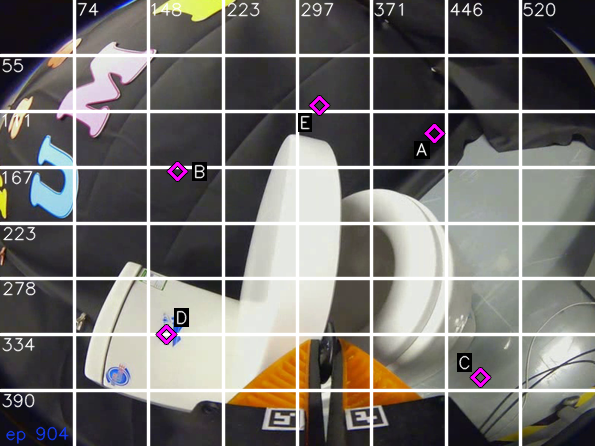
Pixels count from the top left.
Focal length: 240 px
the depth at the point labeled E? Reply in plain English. Along the camera's viewing axis, the point labeled E is 64.5 centimetres out.
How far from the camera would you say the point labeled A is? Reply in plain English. Looking through the camera, the point labeled A is about 76.5 centimetres away.
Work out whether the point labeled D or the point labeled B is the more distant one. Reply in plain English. Between the point labeled D and the point labeled B, the one lying at greater depth is the point labeled B.
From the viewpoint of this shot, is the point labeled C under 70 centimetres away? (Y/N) Y
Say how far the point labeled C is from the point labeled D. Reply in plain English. Straight-line distance, the point labeled C to the point labeled D: 71.7 centimetres.
